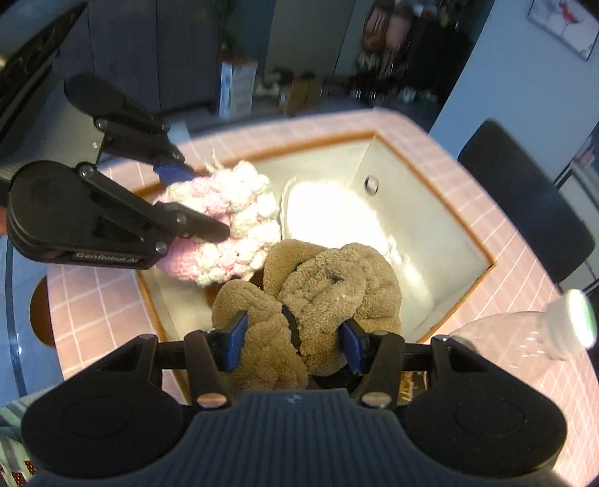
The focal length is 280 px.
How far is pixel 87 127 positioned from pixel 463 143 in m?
2.049

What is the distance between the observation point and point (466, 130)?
151.6 centimetres

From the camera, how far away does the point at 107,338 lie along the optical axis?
0.779ft

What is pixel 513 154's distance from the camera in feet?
1.548

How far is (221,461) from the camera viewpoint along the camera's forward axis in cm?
3.8

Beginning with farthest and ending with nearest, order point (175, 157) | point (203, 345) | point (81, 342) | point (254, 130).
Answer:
point (254, 130)
point (81, 342)
point (175, 157)
point (203, 345)

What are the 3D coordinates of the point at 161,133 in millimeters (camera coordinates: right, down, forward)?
(-85, -75, 152)

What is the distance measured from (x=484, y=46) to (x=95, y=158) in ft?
6.660

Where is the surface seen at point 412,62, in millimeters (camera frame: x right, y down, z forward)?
(1164, -1888, 2143)

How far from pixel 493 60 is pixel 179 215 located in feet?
6.470

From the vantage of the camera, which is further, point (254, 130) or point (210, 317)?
point (254, 130)

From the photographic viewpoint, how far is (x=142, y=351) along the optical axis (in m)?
0.072

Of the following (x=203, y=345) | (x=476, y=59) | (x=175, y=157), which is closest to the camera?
(x=203, y=345)

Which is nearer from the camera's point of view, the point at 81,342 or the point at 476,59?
the point at 81,342

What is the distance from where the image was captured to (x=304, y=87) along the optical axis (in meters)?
1.691

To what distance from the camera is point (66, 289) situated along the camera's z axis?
0.250 m

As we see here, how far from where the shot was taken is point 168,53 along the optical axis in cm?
115.9

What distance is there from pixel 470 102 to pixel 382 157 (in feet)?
5.659

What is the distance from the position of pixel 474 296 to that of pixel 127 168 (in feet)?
1.876

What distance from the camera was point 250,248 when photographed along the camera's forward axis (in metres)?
0.189

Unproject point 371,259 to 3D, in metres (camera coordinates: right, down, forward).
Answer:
(0.039, 0.003, 0.142)

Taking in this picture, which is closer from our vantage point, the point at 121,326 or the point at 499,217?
the point at 121,326
